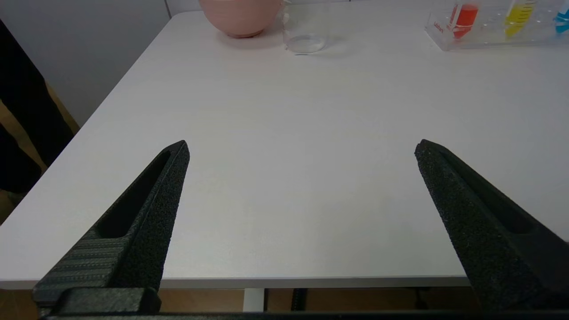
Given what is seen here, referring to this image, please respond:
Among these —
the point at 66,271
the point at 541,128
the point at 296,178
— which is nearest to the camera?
the point at 66,271

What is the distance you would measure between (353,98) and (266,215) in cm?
19.5

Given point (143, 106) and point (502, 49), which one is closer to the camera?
point (143, 106)

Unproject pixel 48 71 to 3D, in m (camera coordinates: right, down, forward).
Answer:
(-0.621, -0.230, 0.757)

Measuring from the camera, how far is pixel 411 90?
0.361 metres

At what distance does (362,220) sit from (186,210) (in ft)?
0.505

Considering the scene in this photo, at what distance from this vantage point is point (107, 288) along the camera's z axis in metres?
0.059

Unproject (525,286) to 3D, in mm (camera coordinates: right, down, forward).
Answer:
(56, 30, 66)

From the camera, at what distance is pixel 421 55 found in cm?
42.0

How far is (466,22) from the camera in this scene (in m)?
0.407

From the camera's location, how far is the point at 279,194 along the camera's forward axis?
0.861 ft

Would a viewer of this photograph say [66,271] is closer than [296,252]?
Yes

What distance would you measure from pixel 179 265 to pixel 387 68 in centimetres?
35.8

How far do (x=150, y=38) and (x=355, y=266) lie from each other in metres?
0.710

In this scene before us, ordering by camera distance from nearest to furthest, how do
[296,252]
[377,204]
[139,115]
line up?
[296,252] < [377,204] < [139,115]

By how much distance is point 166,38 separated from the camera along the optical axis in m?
0.534

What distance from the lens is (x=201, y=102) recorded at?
0.377 meters

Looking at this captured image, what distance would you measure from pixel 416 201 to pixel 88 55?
826 mm

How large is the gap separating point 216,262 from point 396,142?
211 mm

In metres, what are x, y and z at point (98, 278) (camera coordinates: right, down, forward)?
(-0.040, 0.026, 0.062)

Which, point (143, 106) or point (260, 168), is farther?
point (143, 106)

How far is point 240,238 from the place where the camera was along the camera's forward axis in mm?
234

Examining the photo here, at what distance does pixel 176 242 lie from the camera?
23.5 centimetres
